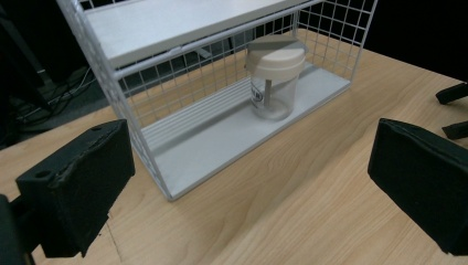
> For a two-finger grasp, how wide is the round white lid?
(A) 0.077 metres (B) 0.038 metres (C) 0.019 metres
(A)
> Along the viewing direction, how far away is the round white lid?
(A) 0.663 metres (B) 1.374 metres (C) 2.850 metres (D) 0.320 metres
(D)
